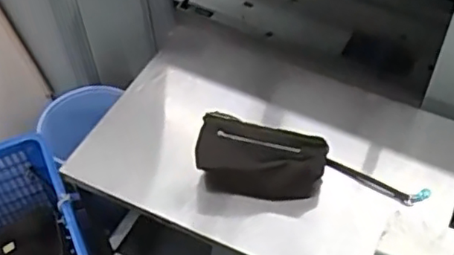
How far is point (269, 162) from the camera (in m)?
1.05
